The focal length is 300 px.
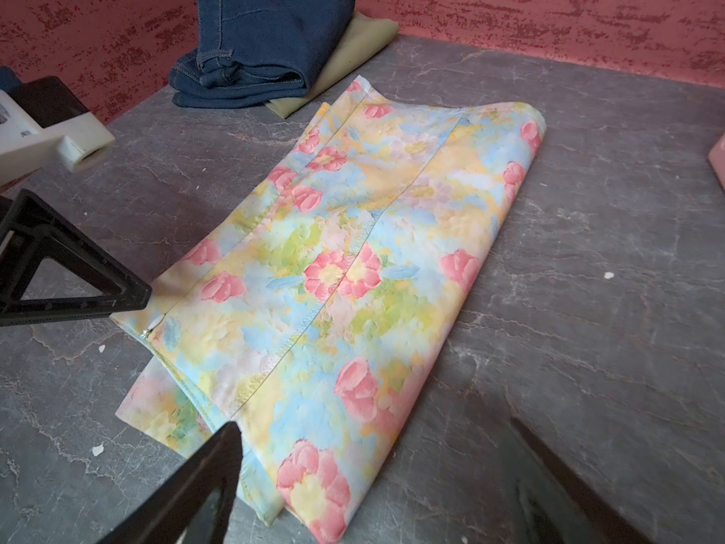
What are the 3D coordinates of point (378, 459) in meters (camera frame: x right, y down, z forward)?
(0.010, 0.103, 0.182)

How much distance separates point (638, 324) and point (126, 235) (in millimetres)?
476

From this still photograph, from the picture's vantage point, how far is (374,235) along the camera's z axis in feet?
0.858

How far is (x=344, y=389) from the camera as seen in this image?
7.87 inches

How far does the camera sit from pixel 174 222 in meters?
0.336

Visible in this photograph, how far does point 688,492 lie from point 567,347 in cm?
8.6

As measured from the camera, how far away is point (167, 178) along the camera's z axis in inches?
14.89

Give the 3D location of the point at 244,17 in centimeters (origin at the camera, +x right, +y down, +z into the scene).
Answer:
(-16.1, -32.2, 41.1)

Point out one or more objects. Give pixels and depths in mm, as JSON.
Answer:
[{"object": "floral skirt", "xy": [351, 263], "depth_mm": 252}, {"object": "dark blue denim skirt", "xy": [261, 42], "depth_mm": 392}, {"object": "olive-green skirt", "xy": [355, 56], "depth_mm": 437}]

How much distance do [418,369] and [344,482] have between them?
0.244ft

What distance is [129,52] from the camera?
50.5 centimetres

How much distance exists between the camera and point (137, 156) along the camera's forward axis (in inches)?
16.26

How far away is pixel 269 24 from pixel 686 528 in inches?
22.47

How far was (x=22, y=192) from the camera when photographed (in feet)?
0.514

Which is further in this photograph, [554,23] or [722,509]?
[554,23]

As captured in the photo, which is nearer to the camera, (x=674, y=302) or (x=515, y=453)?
(x=515, y=453)

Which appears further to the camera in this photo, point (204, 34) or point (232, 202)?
point (204, 34)

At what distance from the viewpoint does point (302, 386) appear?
0.679 feet
